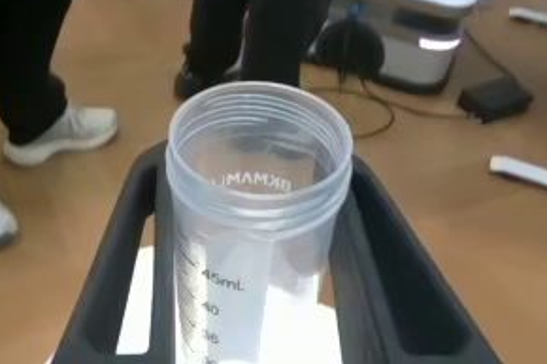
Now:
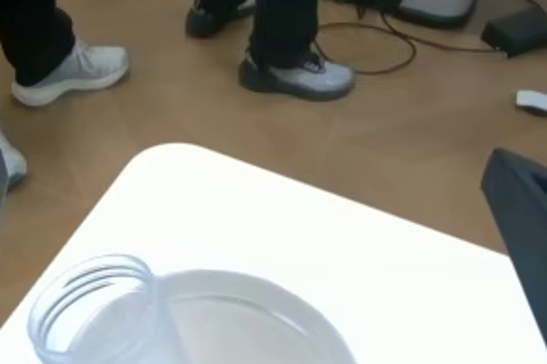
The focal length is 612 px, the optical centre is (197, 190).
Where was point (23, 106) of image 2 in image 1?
[15, 166]
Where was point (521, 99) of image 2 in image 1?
[494, 164]
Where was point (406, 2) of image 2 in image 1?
[385, 69]
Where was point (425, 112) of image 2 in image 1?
[403, 176]
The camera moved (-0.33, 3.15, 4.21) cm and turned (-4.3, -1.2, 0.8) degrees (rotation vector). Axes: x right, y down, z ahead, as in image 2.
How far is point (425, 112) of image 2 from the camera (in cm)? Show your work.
Same point in image 1: (403, 176)
Lens distortion: small
Without the rotation = (403, 176) rotated by (4.3, 1.2, -0.8) degrees = (418, 127)
Shift in y = 127 − 112 = 15 px
Pixels from centre = 127 − 190 = -63 px
Depth = (focal length × move down − pixels from centre × move ahead) ÷ shift = (612 × 3.15 − (-63) × 4.21) ÷ 15 = (1927.8 − (-265.23)) ÷ 15 = 2193.03 ÷ 15 = 146.2 cm
